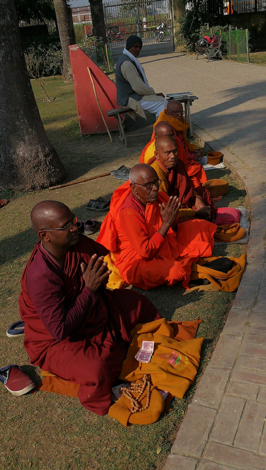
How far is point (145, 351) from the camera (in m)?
2.94
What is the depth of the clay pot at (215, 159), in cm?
668.4
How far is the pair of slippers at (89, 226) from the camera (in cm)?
530.9
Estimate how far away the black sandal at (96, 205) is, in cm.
598.0
